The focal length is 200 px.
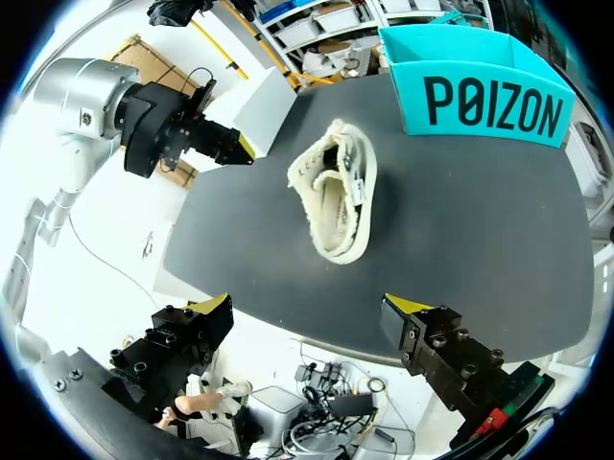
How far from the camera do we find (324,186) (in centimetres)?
30.7

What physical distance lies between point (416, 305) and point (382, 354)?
19.1cm

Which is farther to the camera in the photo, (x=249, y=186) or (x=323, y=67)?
(x=323, y=67)

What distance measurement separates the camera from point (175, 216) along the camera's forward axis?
1358 millimetres

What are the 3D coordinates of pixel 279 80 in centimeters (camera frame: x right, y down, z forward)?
(-8.7, -46.1, 51.5)

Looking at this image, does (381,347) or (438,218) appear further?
(438,218)

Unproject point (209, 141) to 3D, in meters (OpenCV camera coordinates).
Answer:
(-0.116, -0.102, 0.206)

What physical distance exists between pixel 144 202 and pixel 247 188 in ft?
4.05

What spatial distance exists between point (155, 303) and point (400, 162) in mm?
1784

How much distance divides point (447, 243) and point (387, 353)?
17.0 cm

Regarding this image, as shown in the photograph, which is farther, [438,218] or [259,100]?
[259,100]

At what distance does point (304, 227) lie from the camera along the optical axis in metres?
0.36

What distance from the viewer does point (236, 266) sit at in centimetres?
40.7

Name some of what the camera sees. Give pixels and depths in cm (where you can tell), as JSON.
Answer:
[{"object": "pale shoe", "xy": [339, 192], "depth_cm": 32.0}, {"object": "teal shoebox", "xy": [488, 102]}, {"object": "bench", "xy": [460, 220], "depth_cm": 23.2}]

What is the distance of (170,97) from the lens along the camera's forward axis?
5.70 inches

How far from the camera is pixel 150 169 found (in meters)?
0.14

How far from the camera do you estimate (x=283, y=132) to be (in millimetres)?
528

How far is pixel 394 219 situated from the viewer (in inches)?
11.25
